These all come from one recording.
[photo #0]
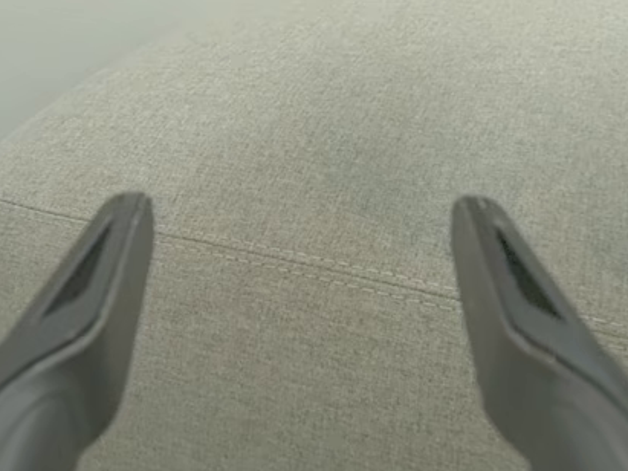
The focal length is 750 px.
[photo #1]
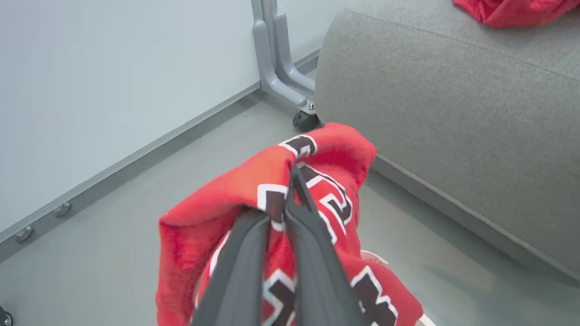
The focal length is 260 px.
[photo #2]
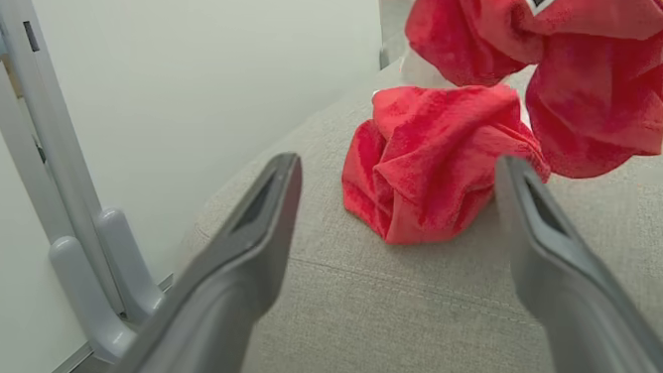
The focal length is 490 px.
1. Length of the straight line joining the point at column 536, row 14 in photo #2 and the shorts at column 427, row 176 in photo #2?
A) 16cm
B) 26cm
A
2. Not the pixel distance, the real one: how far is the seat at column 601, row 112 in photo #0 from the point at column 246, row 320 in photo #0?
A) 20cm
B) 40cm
A
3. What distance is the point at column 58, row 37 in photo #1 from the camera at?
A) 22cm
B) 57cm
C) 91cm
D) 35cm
D
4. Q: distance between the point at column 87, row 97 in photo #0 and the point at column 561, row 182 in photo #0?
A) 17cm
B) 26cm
B
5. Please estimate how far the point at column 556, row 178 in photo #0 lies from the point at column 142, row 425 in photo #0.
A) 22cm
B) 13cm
A
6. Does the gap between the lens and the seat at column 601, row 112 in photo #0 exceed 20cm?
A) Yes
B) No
A
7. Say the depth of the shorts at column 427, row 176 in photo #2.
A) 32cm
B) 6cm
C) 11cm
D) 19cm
A
